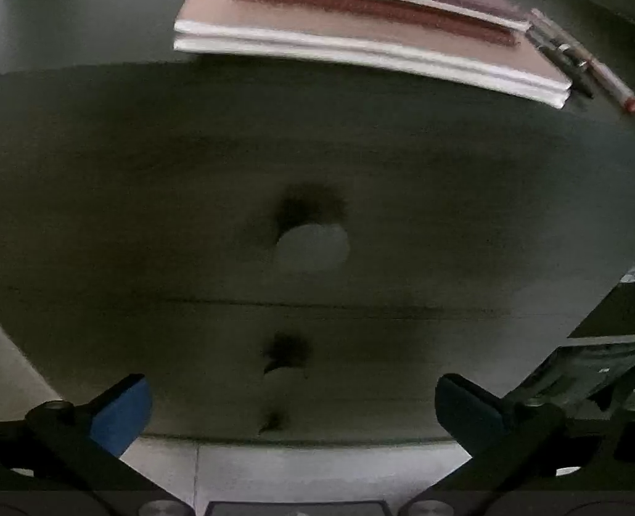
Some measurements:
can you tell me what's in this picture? a gripper's view looking down at the front of a dark cabinet with round knobs, with some notebooks and pens lying on top.
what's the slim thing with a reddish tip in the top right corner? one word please pen
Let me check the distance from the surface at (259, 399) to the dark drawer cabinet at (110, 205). Approximately 31.0 centimeters.
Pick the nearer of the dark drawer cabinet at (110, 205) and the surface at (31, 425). The surface at (31, 425).
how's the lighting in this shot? pretty dim
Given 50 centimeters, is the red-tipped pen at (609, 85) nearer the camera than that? Yep.
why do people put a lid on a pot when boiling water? to trap heat so it boils faster
